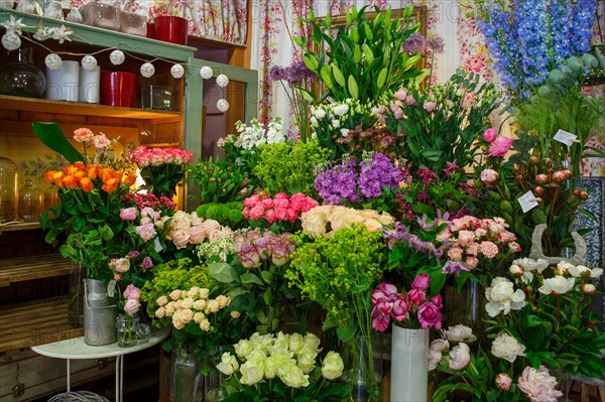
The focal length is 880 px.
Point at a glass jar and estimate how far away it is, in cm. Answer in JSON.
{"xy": [30, 202], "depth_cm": 349.7}
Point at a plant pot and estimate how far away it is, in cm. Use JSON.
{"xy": [118, 89], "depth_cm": 354.7}
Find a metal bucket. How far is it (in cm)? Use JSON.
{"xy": [99, 314], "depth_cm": 297.7}
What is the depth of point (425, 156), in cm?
276.7
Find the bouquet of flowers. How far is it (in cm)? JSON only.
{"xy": [260, 277], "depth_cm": 259.0}
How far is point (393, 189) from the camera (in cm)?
273.0
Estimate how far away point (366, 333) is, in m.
2.445
